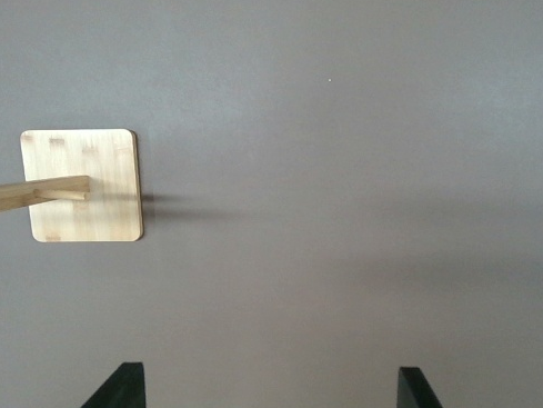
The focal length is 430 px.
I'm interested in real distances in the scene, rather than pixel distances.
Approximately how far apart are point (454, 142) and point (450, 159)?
0.024 m

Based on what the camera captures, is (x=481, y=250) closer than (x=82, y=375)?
Yes

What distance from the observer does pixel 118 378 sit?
0.448 ft

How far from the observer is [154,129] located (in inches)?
24.63

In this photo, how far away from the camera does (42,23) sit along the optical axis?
0.619 metres

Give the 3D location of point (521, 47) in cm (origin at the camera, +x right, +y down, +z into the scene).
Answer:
(33.9, -21.3, 57.1)

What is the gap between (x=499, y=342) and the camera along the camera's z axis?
62.5cm

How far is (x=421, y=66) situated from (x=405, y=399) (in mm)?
541

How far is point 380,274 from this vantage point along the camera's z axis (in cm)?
62.6

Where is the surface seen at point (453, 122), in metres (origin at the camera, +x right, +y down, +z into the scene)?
(0.254, -0.113, 0.591)

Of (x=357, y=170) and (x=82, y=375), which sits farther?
(x=82, y=375)

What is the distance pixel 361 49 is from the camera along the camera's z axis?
0.589 metres

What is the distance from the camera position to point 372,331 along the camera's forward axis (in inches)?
25.12

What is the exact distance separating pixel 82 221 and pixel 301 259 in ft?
1.060

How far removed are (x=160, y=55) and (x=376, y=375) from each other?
56.7 cm

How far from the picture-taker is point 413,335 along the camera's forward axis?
2.078 feet

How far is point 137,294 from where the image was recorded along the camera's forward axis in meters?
0.660

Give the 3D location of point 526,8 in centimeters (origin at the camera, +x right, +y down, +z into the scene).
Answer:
(34.1, -26.1, 56.5)

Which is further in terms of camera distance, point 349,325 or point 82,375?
point 82,375

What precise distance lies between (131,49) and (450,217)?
506 millimetres

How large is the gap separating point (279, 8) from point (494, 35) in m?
0.293
